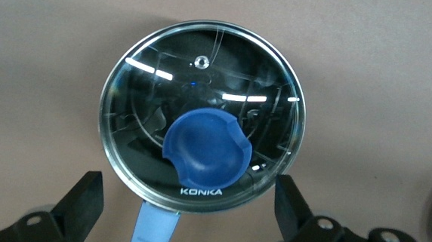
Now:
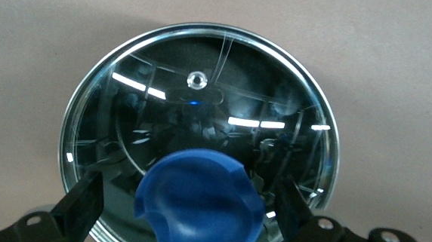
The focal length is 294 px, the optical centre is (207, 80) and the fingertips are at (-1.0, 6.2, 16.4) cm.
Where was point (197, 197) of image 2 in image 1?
[205, 142]
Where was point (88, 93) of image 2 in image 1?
[120, 74]
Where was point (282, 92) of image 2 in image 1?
[263, 69]
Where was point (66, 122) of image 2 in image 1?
[103, 99]
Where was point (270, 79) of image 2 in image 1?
[254, 61]
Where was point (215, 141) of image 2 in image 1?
[216, 105]
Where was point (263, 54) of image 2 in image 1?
[248, 42]
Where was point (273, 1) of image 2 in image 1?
out of view
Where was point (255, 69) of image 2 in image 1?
[243, 54]
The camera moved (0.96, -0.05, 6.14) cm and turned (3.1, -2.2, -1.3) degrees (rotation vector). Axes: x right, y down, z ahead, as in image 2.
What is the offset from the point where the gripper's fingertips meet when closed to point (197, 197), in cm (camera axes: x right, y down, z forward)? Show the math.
In image 1: (205, 142)
Lens distortion: small
With the camera's turn undone = (205, 142) rotated by (-3.1, 2.2, 1.3) degrees = (215, 159)
Parallax in y = 159 - 197 = -38 px
Pixels from centre = 159 - 80 = 79 px
Depth = (focal length × move down - pixels from centre × move ahead) / parallax = (294 × (-0.05) - 79 × 6.14) / (-38) = (-14.7 - 485.06) / (-38) = -499.76 / (-38) = 13.2 cm
Right of the camera = (x - centre x) × depth / focal length = (197 - 207) × 13.2 / 294 = -0.4 cm
Down from the camera = (y - centre y) × depth / focal length = (197 - 80) × 13.2 / 294 = 5.3 cm
From the fingertips = (right, down, depth) - fingertips = (-0.4, 5.3, 13.2) - (-1.0, 6.2, 16.4) = (0.6, -0.9, -3.2) cm
Would closing now pinch that exact spot? maybe
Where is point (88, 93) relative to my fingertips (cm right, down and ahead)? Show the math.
In image 1: (120, 74)
Lens distortion: small
With the camera's turn undone = (120, 74) rotated by (-3.1, 2.2, 1.3) degrees = (132, 88)
Parallax in x = 132 - 88 = 44 px
Pixels from centre = 132 - 207 = -75 px
Depth = (focal length × move right - pixels from centre × move ahead) / parallax = (294 × 0.96 - (-75) × 6.14) / 44 = (282.24 - (-460.5)) / 44 = 742.74 / 44 = 16.9 cm
Right of the camera = (x - centre x) × depth / focal length = (88 - 207) × 16.9 / 294 = -6.8 cm
Down from the camera = (y - centre y) × depth / focal length = (93 - 80) × 16.9 / 294 = 0.7 cm
From the fingertips = (right, down, depth) - fingertips = (-6.8, 0.7, 16.9) - (-1.0, 6.2, 16.4) = (-5.8, -5.5, 0.5) cm
Would closing now pinch that exact spot? no
